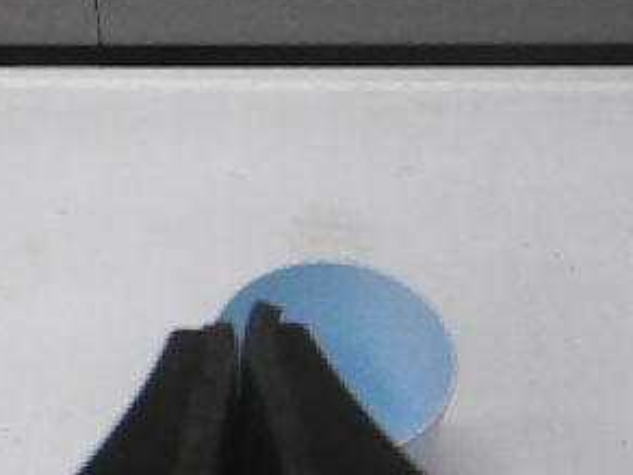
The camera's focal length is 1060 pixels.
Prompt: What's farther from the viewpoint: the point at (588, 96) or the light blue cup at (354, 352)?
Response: The point at (588, 96), it's more distant.

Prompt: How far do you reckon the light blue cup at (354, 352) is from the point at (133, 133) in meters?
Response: Roughly 0.211 m.

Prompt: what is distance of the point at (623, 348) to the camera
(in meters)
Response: Somewhere near 0.439 m.

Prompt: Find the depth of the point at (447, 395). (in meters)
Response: Maybe 0.324 m.

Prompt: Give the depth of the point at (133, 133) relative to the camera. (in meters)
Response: Depth: 0.527 m.

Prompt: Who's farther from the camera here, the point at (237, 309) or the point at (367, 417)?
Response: The point at (237, 309) sits farther back.

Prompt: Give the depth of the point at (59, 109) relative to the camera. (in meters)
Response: Estimated at 0.540 m.

